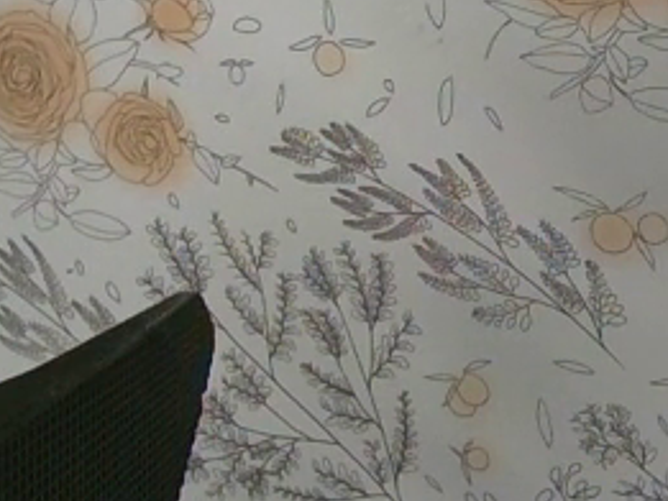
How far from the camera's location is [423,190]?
0.891 feet

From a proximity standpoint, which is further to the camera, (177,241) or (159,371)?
(177,241)

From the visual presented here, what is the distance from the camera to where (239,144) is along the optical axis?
291 millimetres

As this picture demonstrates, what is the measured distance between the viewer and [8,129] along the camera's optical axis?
32.0 cm

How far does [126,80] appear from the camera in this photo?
30.0 centimetres

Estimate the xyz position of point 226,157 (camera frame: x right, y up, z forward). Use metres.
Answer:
(-0.030, 0.027, 0.293)

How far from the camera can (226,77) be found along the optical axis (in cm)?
28.7

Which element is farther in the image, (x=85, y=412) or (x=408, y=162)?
(x=408, y=162)

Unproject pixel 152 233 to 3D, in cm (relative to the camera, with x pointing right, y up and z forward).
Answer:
(-5.2, 0.5, 30.9)

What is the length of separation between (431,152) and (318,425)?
0.293ft

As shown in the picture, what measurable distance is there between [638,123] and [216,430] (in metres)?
0.157

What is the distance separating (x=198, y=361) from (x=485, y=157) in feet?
0.436

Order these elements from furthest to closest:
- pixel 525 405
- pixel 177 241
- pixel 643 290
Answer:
pixel 177 241, pixel 525 405, pixel 643 290

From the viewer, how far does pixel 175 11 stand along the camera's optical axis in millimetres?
289

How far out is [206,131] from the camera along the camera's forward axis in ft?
0.964

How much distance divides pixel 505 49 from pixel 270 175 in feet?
0.252

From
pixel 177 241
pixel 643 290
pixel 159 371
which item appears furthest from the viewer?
pixel 177 241

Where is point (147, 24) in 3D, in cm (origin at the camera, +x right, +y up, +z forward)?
(-5.2, 6.4, 29.4)

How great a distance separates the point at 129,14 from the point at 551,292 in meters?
0.143

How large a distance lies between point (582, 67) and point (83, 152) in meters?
0.151

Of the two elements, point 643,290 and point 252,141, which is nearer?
point 643,290

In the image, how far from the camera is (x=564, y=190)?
0.256 m

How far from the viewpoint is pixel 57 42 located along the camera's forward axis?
1.005ft
